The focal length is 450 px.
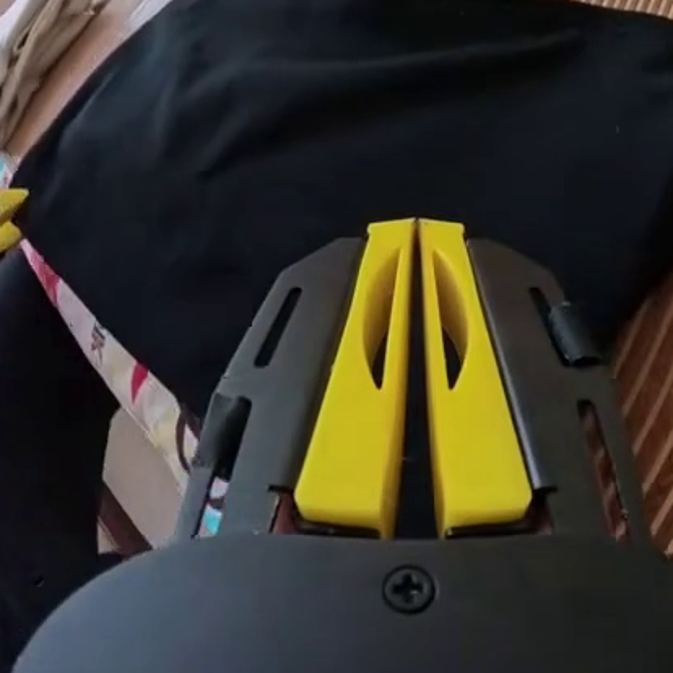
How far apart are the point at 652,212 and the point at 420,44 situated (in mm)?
202

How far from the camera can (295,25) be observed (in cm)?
32.9

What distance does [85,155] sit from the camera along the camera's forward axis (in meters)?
0.401

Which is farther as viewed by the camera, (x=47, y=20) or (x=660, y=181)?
(x=47, y=20)

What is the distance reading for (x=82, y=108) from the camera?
439 millimetres

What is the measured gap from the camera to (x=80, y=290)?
0.378 metres

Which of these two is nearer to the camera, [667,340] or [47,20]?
[667,340]

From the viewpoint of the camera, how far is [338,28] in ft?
1.012

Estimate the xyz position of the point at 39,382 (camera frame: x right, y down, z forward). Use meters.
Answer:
(-0.365, 0.071, 0.510)

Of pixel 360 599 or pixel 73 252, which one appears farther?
pixel 73 252

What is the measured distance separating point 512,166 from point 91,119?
1.407 feet

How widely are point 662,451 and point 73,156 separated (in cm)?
54.9

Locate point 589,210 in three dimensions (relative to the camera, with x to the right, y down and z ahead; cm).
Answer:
(13.8, -6.5, 21.5)

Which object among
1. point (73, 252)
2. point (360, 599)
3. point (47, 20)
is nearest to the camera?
point (360, 599)

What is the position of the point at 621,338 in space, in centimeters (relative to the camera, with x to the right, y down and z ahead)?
(15.9, 0.7, 22.5)

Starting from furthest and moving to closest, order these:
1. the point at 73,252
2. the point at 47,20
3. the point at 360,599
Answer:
the point at 47,20, the point at 73,252, the point at 360,599

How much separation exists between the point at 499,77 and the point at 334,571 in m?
0.297

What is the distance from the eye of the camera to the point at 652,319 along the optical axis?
0.714 ft

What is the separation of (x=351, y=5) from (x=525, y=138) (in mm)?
194

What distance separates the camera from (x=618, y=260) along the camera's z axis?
0.674 ft

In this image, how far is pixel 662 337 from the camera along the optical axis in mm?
213

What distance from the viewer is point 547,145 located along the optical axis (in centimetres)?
23.2

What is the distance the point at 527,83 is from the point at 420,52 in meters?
0.081
